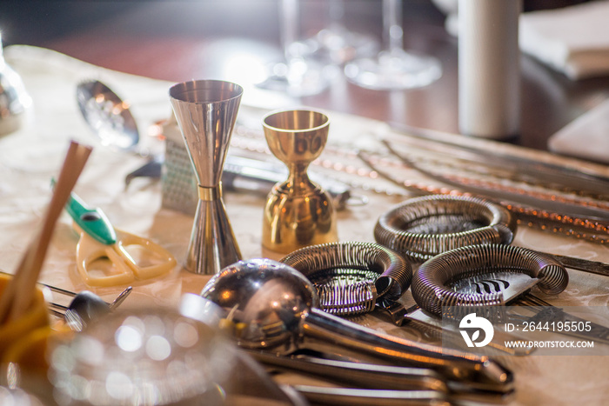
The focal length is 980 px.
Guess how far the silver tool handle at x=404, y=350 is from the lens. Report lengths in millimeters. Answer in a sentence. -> The silver tool handle at x=404, y=350 has a depth from the camera of 475 millimeters.
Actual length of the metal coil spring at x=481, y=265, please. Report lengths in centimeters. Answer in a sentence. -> The span of the metal coil spring at x=481, y=265 along its longest direction is 8.2 centimeters.
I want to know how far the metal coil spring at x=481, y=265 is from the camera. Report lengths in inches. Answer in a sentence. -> The estimated depth of the metal coil spring at x=481, y=265 from the camera is 21.7 inches.
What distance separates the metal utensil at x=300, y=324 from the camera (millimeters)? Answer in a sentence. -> From the lens, the metal utensil at x=300, y=324 is about 494 millimeters away.
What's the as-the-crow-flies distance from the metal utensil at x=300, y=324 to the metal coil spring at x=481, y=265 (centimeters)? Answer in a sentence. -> distance from the metal utensil at x=300, y=324 to the metal coil spring at x=481, y=265 is roughly 12.0 centimeters
